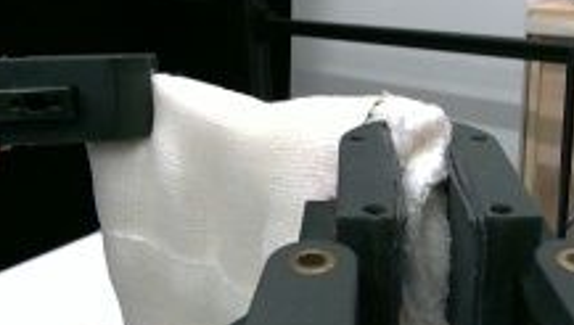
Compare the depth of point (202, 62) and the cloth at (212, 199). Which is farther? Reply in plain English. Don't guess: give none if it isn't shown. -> It would be point (202, 62).
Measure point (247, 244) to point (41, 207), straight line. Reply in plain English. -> About 1617 mm, straight-line.
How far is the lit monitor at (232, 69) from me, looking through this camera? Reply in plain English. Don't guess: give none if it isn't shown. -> none
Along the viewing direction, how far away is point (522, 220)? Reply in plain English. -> I'd estimate 69 mm.
